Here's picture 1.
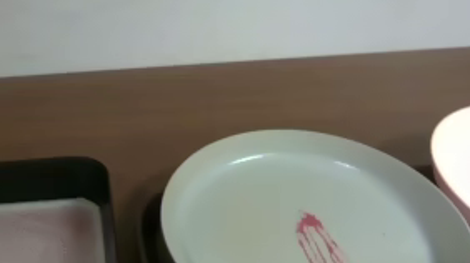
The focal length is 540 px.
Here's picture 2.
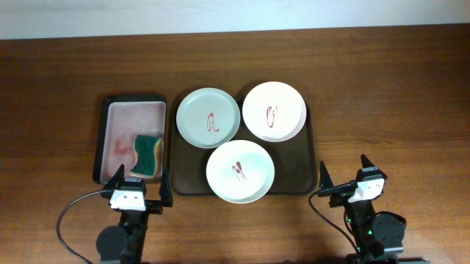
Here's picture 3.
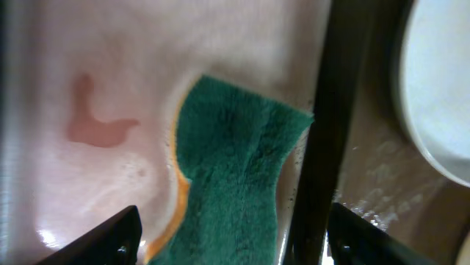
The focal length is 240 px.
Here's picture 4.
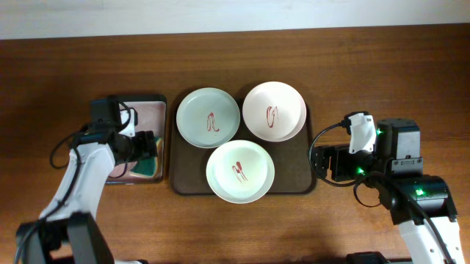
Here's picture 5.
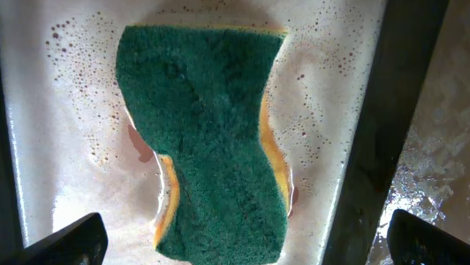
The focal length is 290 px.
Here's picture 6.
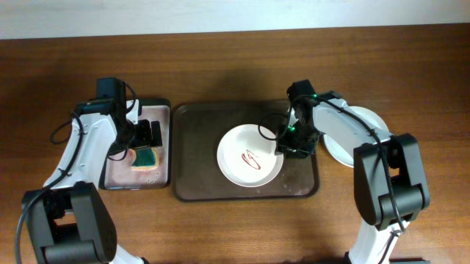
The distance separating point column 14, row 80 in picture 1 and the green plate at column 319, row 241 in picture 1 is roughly 38.3 centimeters.
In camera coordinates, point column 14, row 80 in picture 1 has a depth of 56.8 centimeters.
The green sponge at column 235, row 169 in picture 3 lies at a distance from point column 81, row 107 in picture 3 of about 9.2 centimeters.
